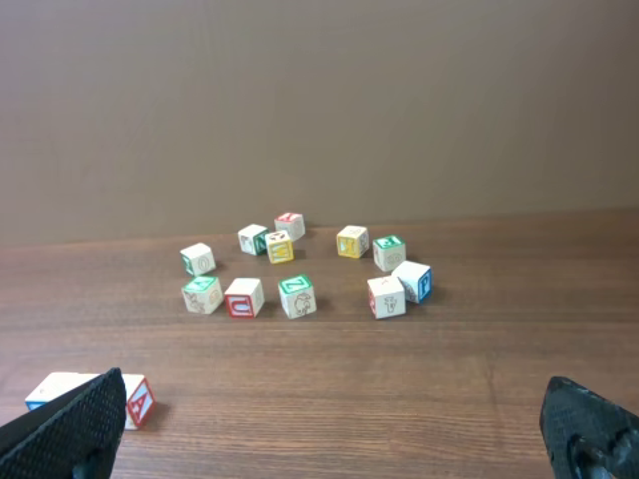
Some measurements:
Of the point at (281, 136) and the point at (105, 365), nearest the camera position is the point at (105, 365).
The point at (5, 353) appears at a camera distance of 45.9 cm.
The camera is separated from the point at (137, 377) by 35.1 cm.
The scene depth at the point at (264, 278) is 52.7 cm.
Relative to the camera, the point at (192, 93) sits at a depth of 58.7 cm.
The distance between the camera and the point at (189, 107) comes out to 59.5 cm.
